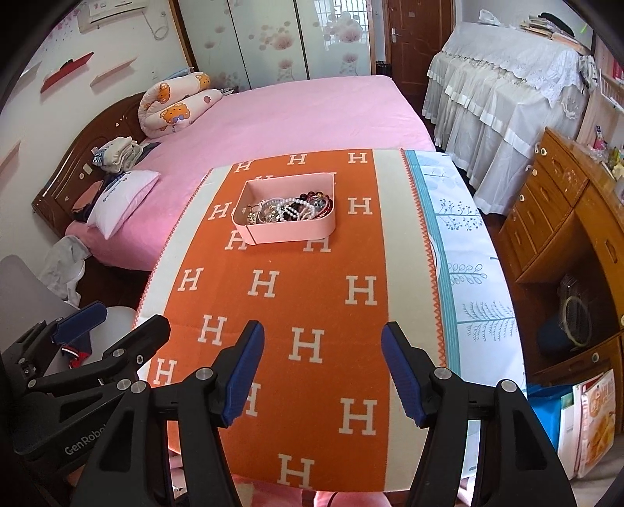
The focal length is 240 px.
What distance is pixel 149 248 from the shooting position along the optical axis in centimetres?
77.4

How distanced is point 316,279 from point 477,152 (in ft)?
5.024

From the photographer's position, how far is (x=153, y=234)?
74.1 centimetres

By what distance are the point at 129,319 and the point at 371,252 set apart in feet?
2.501

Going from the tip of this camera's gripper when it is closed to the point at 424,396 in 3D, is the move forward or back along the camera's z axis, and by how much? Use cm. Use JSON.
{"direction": "back", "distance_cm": 5.9}

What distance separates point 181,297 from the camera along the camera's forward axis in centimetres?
37.0

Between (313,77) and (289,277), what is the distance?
9.189 ft

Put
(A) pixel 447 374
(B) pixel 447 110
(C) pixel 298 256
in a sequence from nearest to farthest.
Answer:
1. (A) pixel 447 374
2. (C) pixel 298 256
3. (B) pixel 447 110

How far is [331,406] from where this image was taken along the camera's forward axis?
0.256m

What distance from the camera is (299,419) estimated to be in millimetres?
250

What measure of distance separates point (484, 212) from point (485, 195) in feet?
0.376

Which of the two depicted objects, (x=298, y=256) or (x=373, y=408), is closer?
(x=373, y=408)

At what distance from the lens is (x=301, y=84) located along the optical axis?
4.984 feet

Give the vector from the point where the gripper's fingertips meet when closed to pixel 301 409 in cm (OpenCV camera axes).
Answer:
(-2.6, 13.9, 12.9)

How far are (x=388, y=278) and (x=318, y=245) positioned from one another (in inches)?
4.98

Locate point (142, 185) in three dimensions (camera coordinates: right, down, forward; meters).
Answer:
(-0.809, -0.369, 0.811)

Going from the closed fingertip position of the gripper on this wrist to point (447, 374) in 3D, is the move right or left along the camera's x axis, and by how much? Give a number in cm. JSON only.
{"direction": "right", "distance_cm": 4.6}

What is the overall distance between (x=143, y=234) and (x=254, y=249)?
2.245 ft

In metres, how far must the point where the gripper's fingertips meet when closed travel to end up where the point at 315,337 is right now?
0.189

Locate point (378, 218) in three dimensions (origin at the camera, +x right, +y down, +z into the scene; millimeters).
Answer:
(100, -87, 413)

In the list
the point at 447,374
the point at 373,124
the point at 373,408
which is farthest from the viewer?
the point at 373,124

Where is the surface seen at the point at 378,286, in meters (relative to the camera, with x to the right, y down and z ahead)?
(0.082, 0.029, 0.340)

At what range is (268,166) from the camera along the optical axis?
556mm

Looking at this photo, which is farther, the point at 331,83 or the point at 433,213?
the point at 331,83

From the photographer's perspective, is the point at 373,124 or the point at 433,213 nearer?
the point at 433,213

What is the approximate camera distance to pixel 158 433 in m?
0.053

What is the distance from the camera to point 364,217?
0.417 meters
